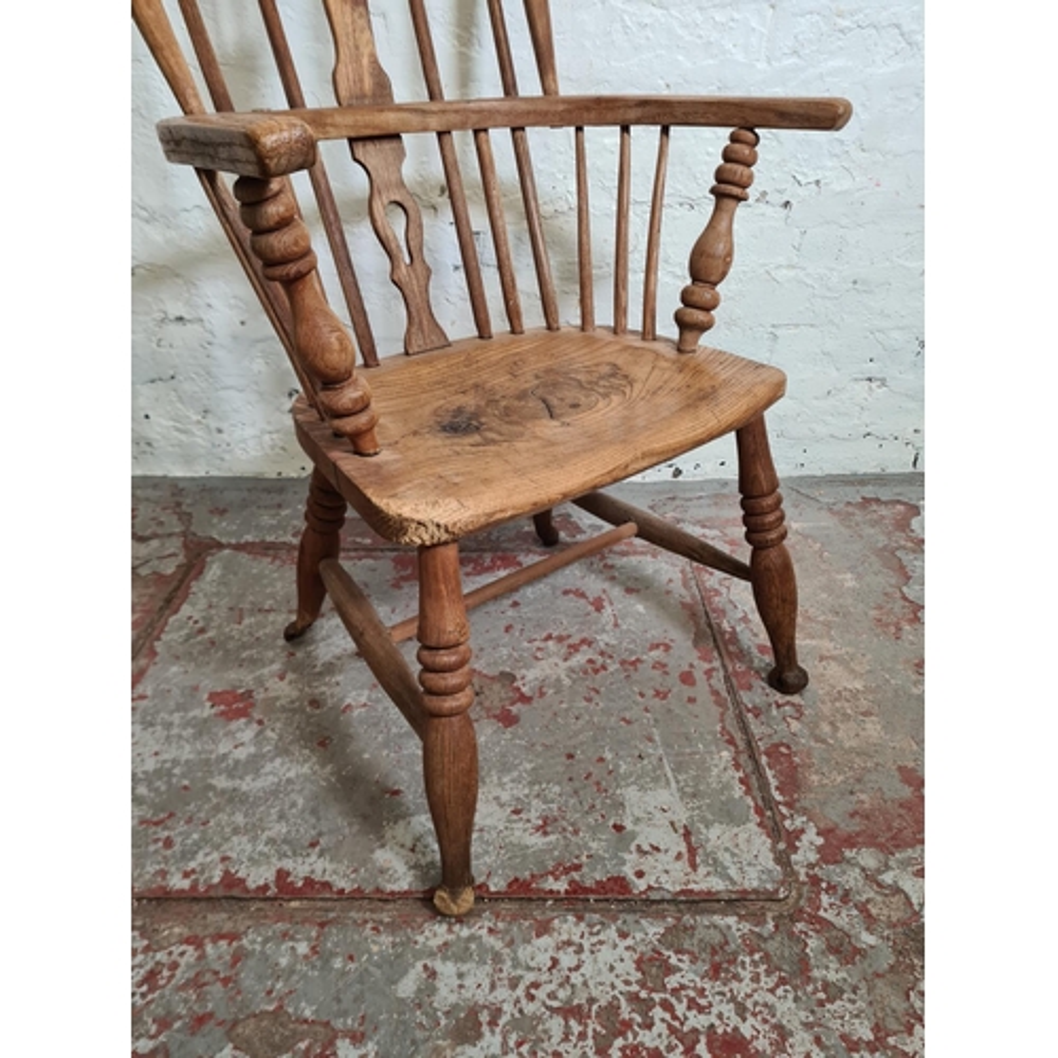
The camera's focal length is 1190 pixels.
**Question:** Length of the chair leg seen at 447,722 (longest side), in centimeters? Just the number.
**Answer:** 36.0

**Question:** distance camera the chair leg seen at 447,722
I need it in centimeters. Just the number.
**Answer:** 116.3

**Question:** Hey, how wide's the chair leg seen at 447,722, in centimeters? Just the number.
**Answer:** 4.5

